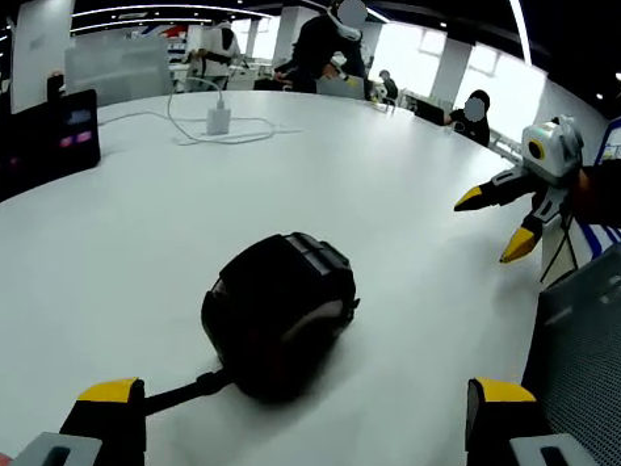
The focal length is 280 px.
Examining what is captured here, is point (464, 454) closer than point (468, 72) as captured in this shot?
Yes

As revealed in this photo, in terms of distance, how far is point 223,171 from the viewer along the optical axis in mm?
393

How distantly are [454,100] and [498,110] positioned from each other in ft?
2.978

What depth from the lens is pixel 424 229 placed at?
1.218 ft

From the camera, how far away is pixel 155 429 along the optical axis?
11.5 centimetres

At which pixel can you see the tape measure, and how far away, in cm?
(281,314), 11.6 cm

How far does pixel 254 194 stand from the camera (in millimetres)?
351

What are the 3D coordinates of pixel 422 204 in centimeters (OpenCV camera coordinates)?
(18.8, -5.1, 44.3)

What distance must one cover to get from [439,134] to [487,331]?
1.274 m

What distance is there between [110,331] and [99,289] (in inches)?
1.87

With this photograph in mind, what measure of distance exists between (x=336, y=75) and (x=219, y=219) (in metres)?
1.477

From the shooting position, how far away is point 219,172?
1.271ft

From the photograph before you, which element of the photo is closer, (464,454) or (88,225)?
(464,454)

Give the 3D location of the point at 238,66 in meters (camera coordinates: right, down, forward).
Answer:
(-0.849, -1.983, 2.788)

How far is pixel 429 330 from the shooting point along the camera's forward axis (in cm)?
22.3

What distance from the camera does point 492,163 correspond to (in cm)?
109.2

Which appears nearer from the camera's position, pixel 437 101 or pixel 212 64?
pixel 212 64

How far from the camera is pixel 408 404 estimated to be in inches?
6.38
